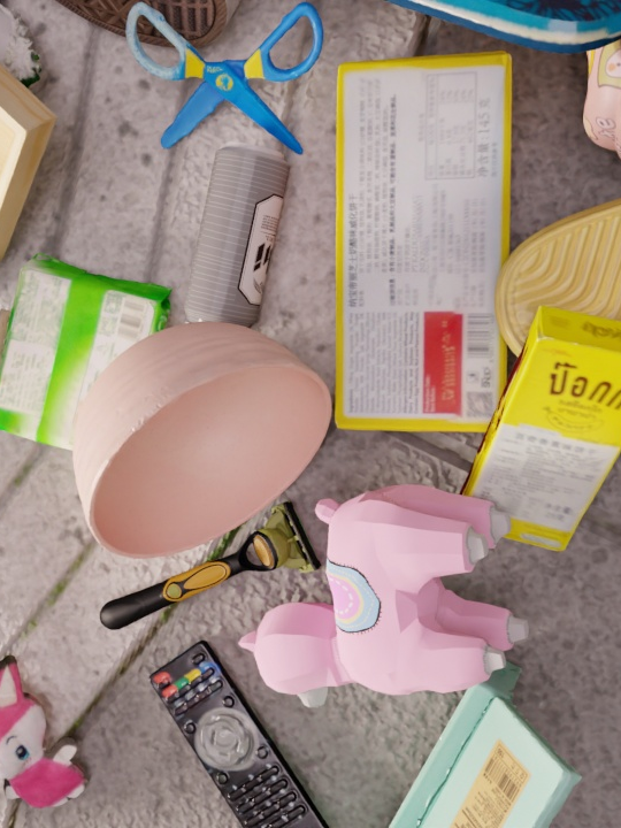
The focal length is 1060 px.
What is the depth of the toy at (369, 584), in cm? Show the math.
Endpoints: (241, 638), (525, 638)
Real size ≈ 15.6 cm
Apparent size = 525 - 241 = 284 px
Depth = focal length × real size / apparent size = 1060 × 15.6 / 284 = 58.2 cm
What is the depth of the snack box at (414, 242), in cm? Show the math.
Endpoints: (423, 57), (423, 431)
Real size ≈ 20.6 cm
Apparent size = 431 - 57 = 374 px
Depth = focal length × real size / apparent size = 1060 × 20.6 / 374 = 58.4 cm
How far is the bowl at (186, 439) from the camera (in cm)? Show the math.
Endpoints: (72, 436), (326, 436)
Real size ≈ 14.1 cm
Apparent size = 326 - 72 = 254 px
Depth = focal length × real size / apparent size = 1060 × 14.1 / 254 = 58.8 cm
